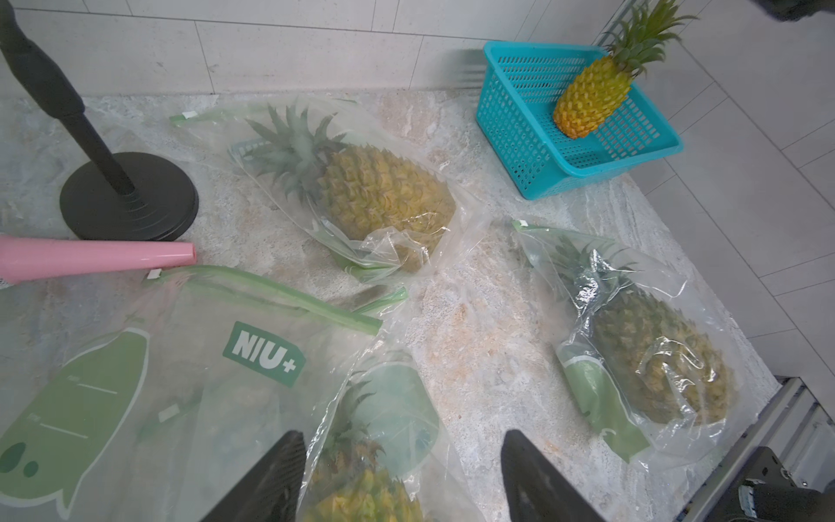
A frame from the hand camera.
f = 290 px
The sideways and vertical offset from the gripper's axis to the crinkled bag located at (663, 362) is 276 mm right and 131 mm down.
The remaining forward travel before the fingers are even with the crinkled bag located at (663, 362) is 174 mm.
